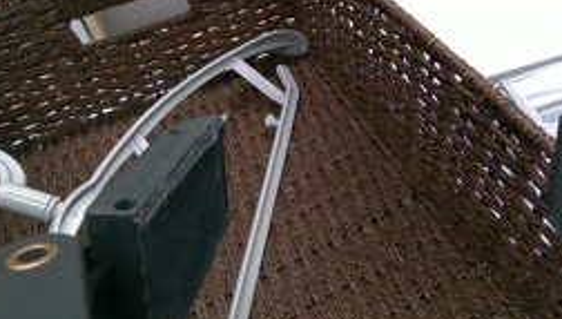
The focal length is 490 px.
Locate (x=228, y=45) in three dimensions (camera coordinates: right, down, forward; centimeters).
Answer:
(-4.1, -9.1, 38.7)

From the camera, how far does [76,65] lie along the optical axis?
0.359m

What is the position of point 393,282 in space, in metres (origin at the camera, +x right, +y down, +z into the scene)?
(0.062, 0.066, 0.263)

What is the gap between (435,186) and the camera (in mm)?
268

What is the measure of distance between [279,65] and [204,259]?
0.295 meters

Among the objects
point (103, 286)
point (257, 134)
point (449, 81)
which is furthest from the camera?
point (257, 134)

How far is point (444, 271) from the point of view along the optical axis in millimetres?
261

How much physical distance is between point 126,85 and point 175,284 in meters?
0.326

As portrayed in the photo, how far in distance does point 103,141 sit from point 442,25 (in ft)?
0.980

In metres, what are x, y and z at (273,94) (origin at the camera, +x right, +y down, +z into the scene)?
(-0.005, -0.048, 0.358)

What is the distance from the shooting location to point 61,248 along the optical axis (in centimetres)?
7.1

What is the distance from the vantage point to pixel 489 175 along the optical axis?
0.210m

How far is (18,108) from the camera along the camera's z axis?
0.364m

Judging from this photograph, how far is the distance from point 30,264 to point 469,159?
0.196m

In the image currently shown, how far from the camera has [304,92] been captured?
0.374 m

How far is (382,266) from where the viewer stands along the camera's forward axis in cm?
27.0

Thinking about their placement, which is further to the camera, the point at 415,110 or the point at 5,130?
the point at 5,130

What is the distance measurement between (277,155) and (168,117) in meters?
0.101

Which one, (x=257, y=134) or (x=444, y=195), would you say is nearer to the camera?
(x=444, y=195)

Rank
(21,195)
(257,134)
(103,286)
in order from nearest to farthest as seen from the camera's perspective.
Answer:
(103,286) < (21,195) < (257,134)

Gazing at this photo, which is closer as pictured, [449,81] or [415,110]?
[449,81]

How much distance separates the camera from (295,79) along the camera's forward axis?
38.7 centimetres

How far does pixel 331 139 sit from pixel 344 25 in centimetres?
8.0
